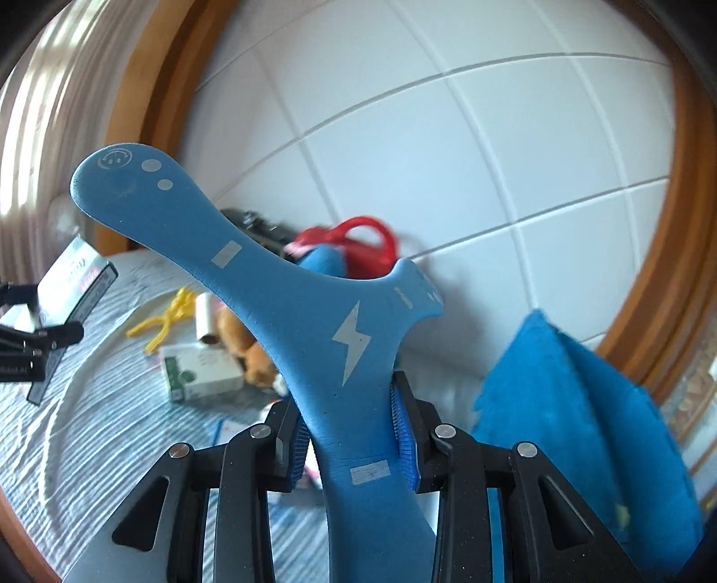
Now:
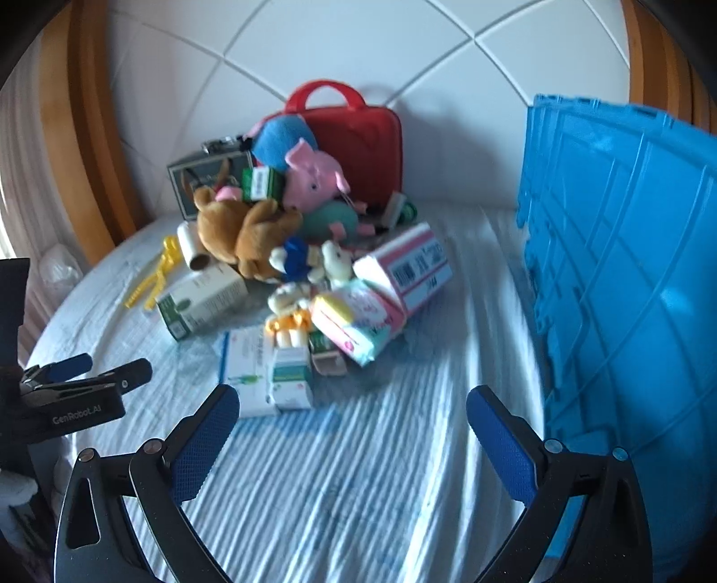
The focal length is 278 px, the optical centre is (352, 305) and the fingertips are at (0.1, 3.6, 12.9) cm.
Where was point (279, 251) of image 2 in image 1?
[285, 377]
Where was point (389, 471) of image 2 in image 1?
[319, 562]
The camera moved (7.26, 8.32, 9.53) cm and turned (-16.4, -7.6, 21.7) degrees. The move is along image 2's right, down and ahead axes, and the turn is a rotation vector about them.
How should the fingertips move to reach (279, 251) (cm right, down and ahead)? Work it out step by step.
Match in image 1: (285, 377)
Lens distortion: small
Without the rotation = (285, 377) rotated by (16.4, 7.6, -21.7) degrees = (339, 309)
Disparity in x = 339 - 279 = 60 px
Pixels from centre = 339 - 352 = -13 px
Depth = (focal length * move right - pixels from centre * move ahead) / disparity = (278 * 7.26 - (-13) * 9.53) / 60 = (2018.28 - (-123.89)) / 60 = 2142.17 / 60 = 35.7 cm
Right of the camera: about -9.8 cm
Down from the camera: about -7.2 cm
From the fingertips = (right, down, depth) - fingertips = (-9.8, -7.2, 35.7) - (0.1, 3.6, 12.9) = (-9.9, -10.8, 22.8) cm
Between the fingers? no
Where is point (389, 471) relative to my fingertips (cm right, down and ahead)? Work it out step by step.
Match in image 1: (319, 562)
Lens distortion: too large to triangulate
Estimated depth: about 22.5 cm
Right of the camera: about 3.4 cm
Down from the camera: about 15.5 cm
From the fingertips = (right, down, depth) - fingertips = (3.4, 15.5, 22.5) - (0.1, 3.6, 12.9) = (3.3, 11.9, 9.6) cm
Between the fingers? no
